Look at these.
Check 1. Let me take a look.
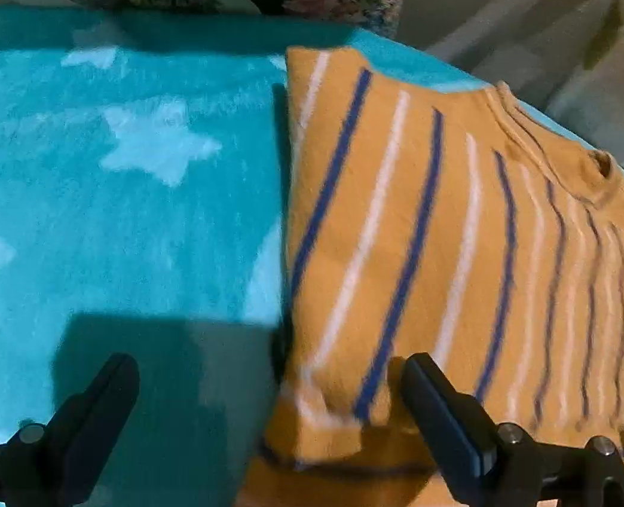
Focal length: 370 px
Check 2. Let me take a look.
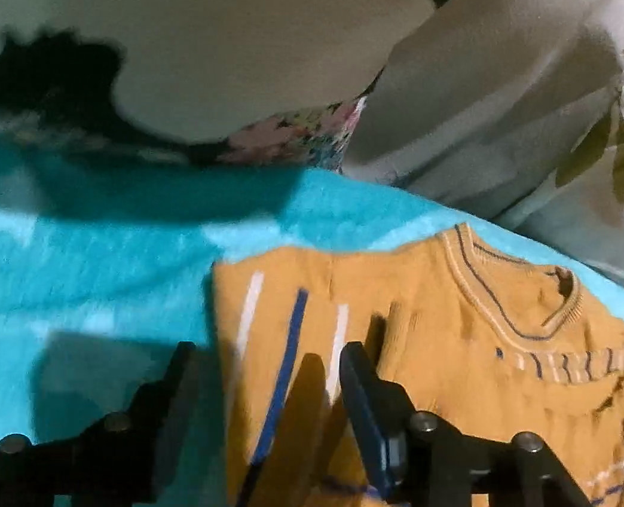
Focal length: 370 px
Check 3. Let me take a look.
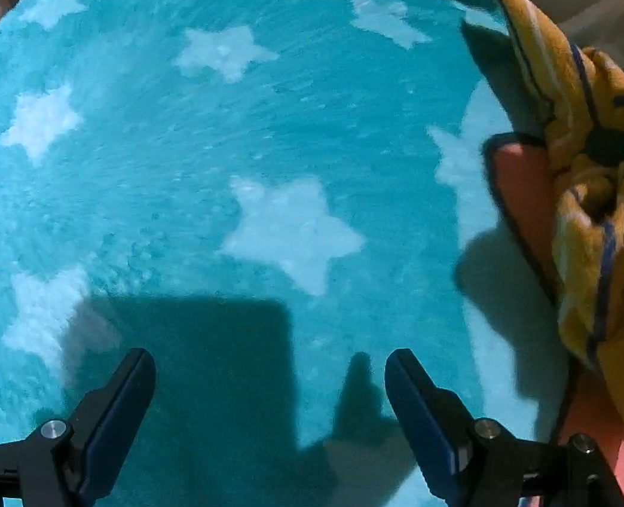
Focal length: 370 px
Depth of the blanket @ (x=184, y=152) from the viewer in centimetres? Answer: The camera is separated from the blanket @ (x=184, y=152) by 15.9 cm.
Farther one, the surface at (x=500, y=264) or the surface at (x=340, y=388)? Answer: Between the surface at (x=500, y=264) and the surface at (x=340, y=388), the more distant from the lens is the surface at (x=500, y=264).
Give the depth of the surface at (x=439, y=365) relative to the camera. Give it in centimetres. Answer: Looking through the camera, the surface at (x=439, y=365) is about 14.9 cm away.
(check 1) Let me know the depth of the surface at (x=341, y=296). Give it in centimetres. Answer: Along the camera's viewing axis, the surface at (x=341, y=296) is 13.4 cm out.
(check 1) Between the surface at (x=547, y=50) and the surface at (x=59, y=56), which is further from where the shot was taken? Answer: Looking at the surface at (x=59, y=56) and the surface at (x=547, y=50), the one further back is the surface at (x=547, y=50).
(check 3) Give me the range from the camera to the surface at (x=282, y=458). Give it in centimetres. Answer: The surface at (x=282, y=458) is at a depth of 12.7 cm.
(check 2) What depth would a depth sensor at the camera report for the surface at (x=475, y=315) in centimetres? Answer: The surface at (x=475, y=315) is at a depth of 20.4 cm.
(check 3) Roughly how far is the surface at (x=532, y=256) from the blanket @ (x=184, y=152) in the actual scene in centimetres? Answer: The distance of the surface at (x=532, y=256) from the blanket @ (x=184, y=152) is about 18.7 cm.
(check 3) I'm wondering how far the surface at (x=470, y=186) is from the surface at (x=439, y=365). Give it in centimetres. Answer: The estimated distance from the surface at (x=470, y=186) to the surface at (x=439, y=365) is 9.4 cm.
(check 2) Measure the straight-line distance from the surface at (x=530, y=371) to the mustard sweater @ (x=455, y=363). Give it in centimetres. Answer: The distance from the surface at (x=530, y=371) to the mustard sweater @ (x=455, y=363) is 6.8 cm.
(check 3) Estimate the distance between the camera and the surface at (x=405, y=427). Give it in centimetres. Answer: The z-distance from the camera to the surface at (x=405, y=427) is 9.7 cm.
